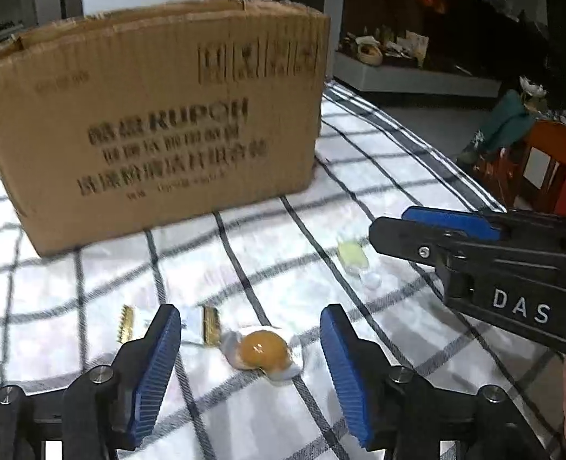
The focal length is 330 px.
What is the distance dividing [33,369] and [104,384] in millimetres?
136

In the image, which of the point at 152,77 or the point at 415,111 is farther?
the point at 415,111

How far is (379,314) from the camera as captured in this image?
20.4 cm

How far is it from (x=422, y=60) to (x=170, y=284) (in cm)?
271.6

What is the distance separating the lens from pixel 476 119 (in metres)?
2.586

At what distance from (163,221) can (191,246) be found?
0.104 ft

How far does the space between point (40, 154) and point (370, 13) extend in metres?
2.665

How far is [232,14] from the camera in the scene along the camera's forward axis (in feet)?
0.528

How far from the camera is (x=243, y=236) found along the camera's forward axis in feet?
0.805

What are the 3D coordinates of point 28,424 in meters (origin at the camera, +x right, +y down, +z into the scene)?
(-0.062, 0.049, 0.054)

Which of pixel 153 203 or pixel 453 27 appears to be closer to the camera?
pixel 153 203

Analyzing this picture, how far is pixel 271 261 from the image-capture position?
230 mm

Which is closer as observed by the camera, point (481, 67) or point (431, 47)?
point (431, 47)

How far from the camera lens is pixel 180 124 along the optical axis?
0.632ft

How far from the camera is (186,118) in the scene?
0.192 m

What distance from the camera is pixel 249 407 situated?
0.505 feet

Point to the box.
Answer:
(151, 119)

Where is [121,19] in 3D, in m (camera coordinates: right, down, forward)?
(-0.142, -0.194, 0.233)
